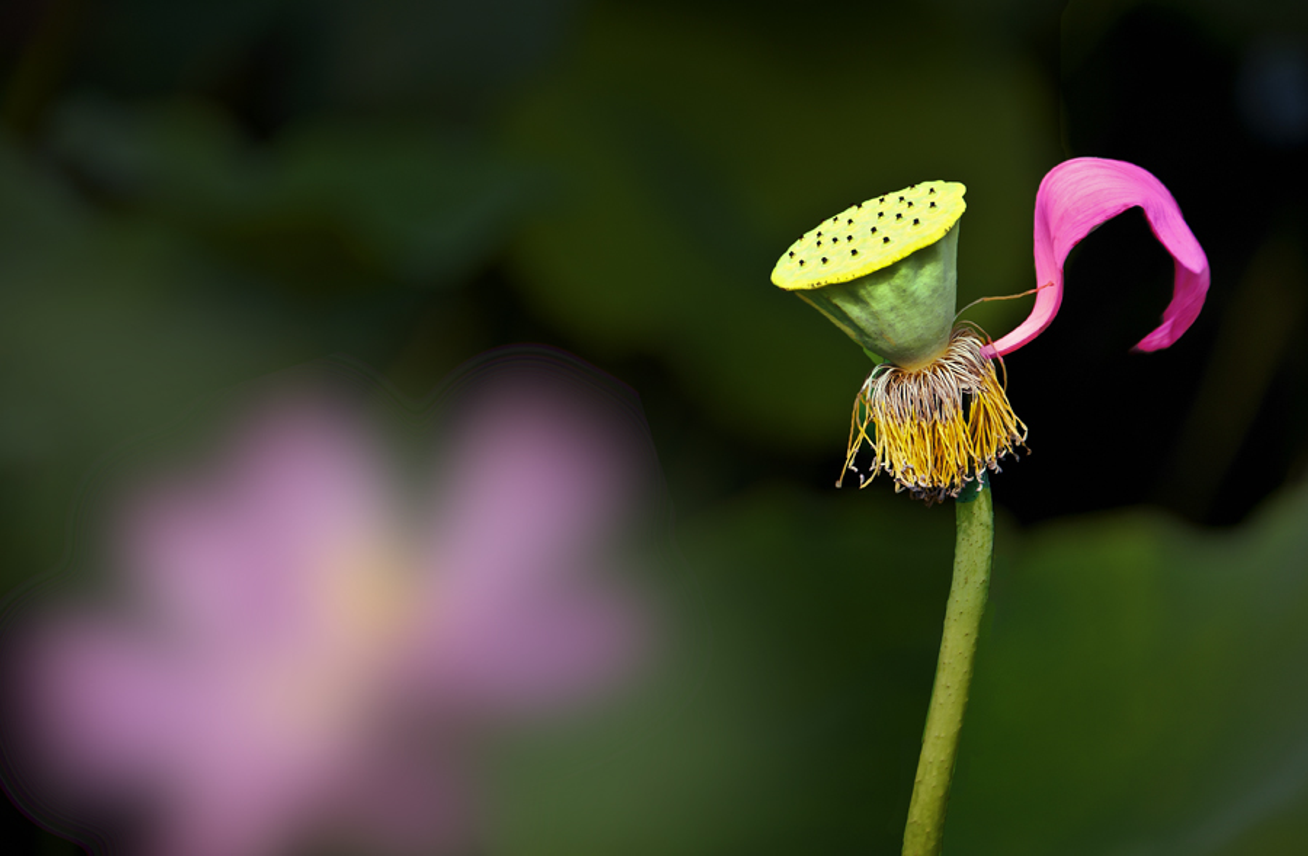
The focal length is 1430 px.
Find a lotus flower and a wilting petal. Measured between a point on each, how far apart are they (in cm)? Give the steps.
Lotus flower: at (916, 314), depth ~ 36.7 cm
Wilting petal: at (1093, 207), depth ~ 35.3 cm
Difference across the image ~ 4.8 cm
Depth difference = 36.7 - 35.3 = 1.4 cm
Distance = sqrt(difference across the image**2 + depth difference**2) = sqrt(4.8**2 + 1.4**2) = 5.0 cm
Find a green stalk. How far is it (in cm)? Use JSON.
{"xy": [951, 672], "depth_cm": 36.9}
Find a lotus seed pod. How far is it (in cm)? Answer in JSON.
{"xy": [884, 271], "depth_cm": 35.3}
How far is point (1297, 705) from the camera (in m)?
0.521
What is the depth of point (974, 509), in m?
0.370
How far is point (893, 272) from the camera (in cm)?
35.3
